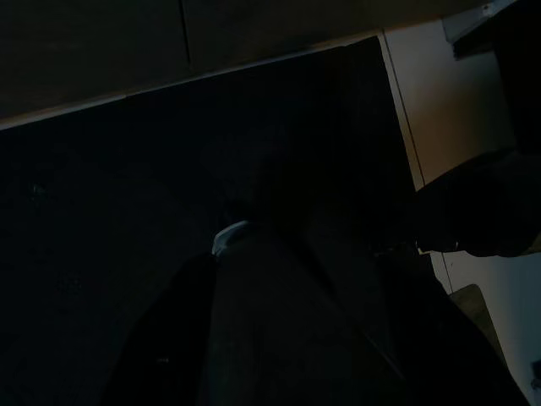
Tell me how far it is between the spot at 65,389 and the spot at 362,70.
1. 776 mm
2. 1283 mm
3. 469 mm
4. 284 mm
1.

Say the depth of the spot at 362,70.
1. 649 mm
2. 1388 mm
1.

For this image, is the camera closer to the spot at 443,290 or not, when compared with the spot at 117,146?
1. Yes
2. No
1.

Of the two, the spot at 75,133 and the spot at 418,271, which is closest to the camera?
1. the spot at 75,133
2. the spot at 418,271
2.

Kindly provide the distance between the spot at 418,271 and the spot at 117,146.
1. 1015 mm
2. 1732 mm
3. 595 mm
3.

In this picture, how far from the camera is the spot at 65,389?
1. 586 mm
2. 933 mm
1.

